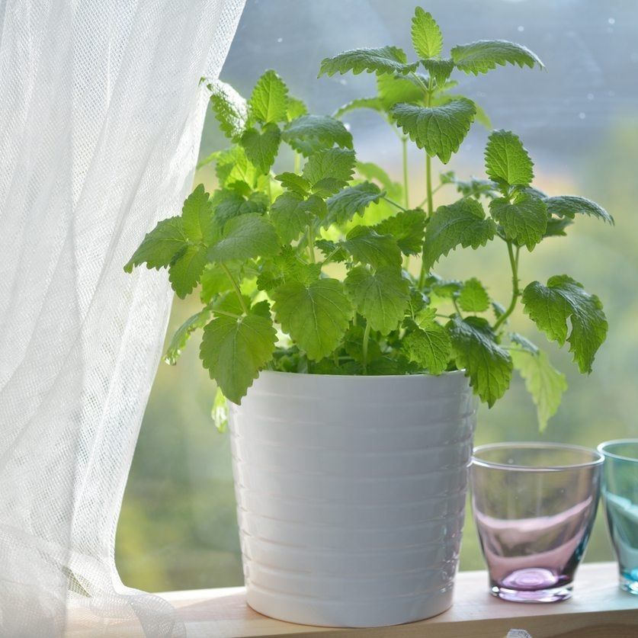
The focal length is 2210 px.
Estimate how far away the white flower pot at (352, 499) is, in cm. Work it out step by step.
Edge pixels: (352, 375), (352, 627)
Actual size: about 14.9 cm
Size in pixels = 627 - 375 = 252 px
Depth = focal length * actual size / size in pixels = 2210 * 14.9 / 252 = 130.7 cm
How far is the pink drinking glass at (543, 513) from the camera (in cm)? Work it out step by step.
Edge pixels: (535, 442), (535, 602)
Actual size: about 10.0 cm
Size in pixels = 602 - 442 = 160 px
Depth = focal length * actual size / size in pixels = 2210 * 10.0 / 160 = 138.1 cm
